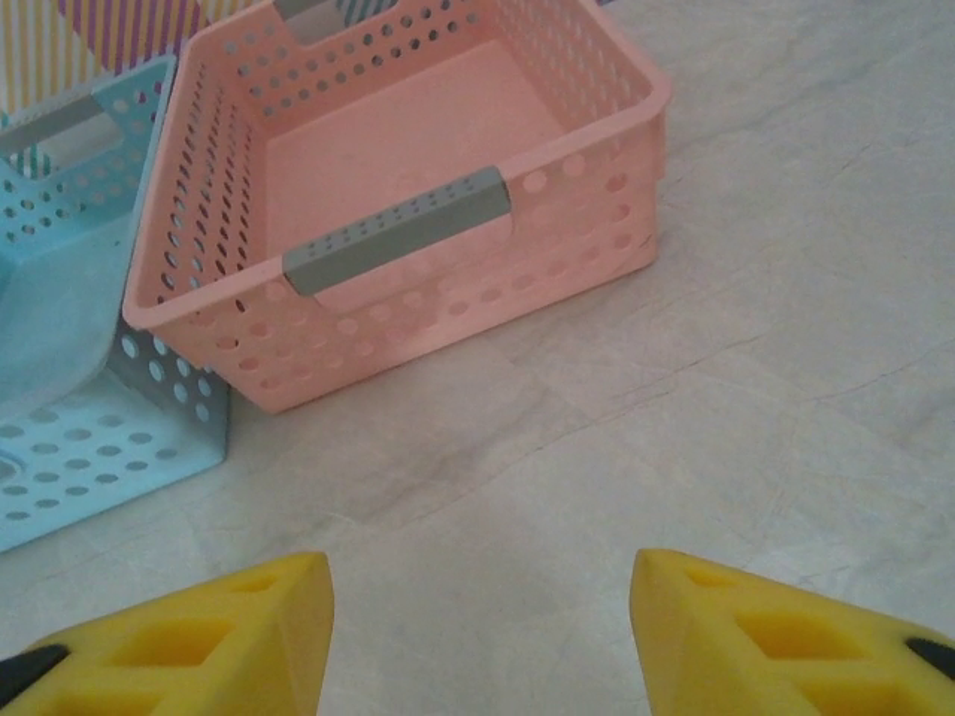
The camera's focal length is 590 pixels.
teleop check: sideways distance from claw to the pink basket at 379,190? 58 mm left
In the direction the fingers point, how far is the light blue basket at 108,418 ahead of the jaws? About 119 mm
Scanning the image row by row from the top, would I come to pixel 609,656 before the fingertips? No
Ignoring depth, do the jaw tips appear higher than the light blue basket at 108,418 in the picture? No
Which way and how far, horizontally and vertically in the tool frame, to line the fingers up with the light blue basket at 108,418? 139 mm left, 44 mm down
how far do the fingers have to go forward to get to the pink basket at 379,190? About 294 mm
